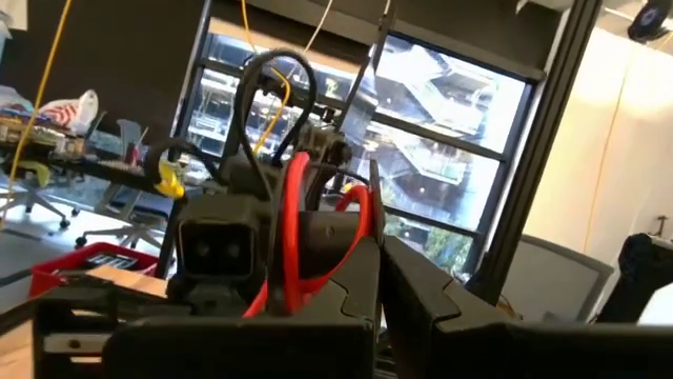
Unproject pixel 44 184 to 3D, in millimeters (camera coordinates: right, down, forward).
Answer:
(-2463, -70, 2809)

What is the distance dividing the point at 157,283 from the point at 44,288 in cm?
162.0

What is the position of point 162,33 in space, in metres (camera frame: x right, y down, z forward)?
(-1.639, -1.478, 3.117)

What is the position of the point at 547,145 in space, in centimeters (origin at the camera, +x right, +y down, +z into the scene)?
(37.2, -8.5, 60.5)

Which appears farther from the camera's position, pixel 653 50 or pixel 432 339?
pixel 653 50

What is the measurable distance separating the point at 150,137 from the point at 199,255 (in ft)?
11.432

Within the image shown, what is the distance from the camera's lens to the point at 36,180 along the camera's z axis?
9.144 ft

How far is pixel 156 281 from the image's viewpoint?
2.439ft

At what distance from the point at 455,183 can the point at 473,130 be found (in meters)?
0.561

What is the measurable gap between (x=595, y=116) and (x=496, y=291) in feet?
10.216

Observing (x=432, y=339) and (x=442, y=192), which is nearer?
(x=432, y=339)

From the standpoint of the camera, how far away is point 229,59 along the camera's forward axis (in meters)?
3.254

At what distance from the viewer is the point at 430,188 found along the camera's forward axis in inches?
136.58

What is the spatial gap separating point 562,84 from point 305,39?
2.980 m

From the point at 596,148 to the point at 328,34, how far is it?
8.576 ft

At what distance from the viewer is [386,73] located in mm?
3369

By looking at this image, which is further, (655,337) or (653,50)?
(653,50)

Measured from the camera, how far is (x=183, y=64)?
10.402ft

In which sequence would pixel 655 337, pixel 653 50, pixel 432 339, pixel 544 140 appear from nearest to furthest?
pixel 655 337 < pixel 432 339 < pixel 544 140 < pixel 653 50

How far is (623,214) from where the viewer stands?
296.5 cm

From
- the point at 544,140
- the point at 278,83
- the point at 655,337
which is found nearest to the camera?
the point at 655,337

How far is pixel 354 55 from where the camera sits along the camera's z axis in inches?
128.31

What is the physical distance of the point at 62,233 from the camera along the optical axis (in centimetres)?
278.2
